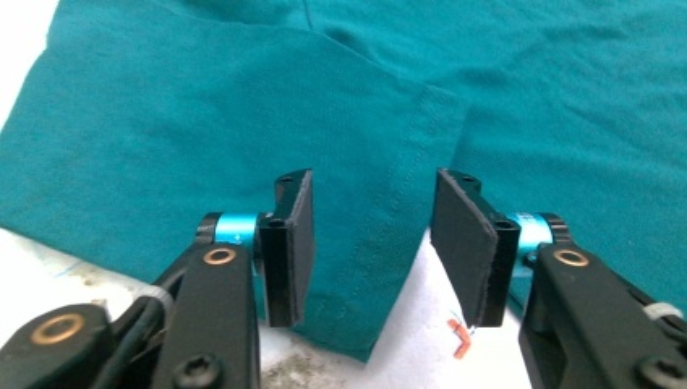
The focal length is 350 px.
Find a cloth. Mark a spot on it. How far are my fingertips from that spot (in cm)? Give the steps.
Where the fingertips would meet: at (373, 217), depth ≈ 11.4 cm
Cloth: at (177, 106), depth ≈ 13.5 cm
Forward = object depth - fingertip depth = 13.5 - 11.4 = 2.1 cm
Right of the fingertips ≈ -7.4 cm
Down from the fingertips ≈ -4.2 cm
Total distance = √(forward² + right² + down²) = √(2.1² + (-7.4)² + (-4.2)²) = 8.8 cm
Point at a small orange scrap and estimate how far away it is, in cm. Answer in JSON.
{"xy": [454, 326], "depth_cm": 10.9}
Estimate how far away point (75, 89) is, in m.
0.137
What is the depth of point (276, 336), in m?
0.109
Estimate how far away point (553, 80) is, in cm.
14.8
